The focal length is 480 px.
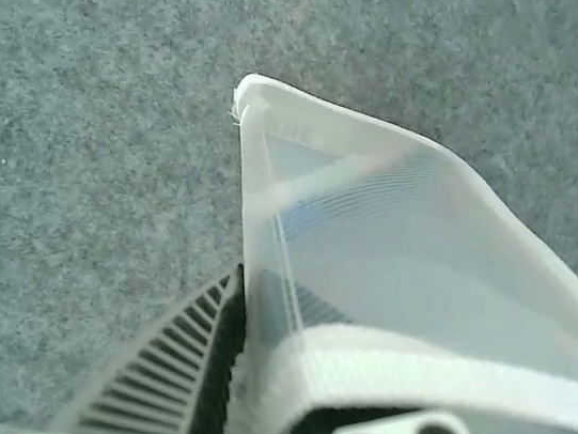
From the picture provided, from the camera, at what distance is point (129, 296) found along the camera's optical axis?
0.838 feet

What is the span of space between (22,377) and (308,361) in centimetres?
21.1

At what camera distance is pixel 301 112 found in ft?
0.863

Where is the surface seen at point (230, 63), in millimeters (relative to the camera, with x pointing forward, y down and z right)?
(258, -81, -31)

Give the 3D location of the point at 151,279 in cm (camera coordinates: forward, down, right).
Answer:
(25.8, 3.3, -7.3)

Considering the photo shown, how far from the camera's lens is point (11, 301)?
0.239 m

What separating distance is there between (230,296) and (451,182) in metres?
0.214

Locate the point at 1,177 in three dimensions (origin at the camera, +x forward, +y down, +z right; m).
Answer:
(0.232, -0.018, -0.136)

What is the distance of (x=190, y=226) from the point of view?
0.261 metres

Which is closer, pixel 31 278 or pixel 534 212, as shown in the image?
pixel 31 278

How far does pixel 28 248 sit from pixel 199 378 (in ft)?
0.601

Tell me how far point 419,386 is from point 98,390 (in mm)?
59

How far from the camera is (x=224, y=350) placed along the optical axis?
0.108 m

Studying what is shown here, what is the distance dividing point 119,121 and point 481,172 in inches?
8.74

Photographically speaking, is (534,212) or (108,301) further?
(534,212)

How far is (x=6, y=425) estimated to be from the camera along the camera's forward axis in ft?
0.800

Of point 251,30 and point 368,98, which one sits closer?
point 251,30

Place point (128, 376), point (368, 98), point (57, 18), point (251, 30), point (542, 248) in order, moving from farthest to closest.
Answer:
point (542, 248) → point (368, 98) → point (251, 30) → point (57, 18) → point (128, 376)

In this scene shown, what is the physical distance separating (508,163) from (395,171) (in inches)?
3.81

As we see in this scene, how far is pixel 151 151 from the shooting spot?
0.251 meters

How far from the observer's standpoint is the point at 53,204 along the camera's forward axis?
24.0cm

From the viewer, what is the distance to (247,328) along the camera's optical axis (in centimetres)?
12.5

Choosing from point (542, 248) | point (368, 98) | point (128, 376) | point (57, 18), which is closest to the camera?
point (128, 376)
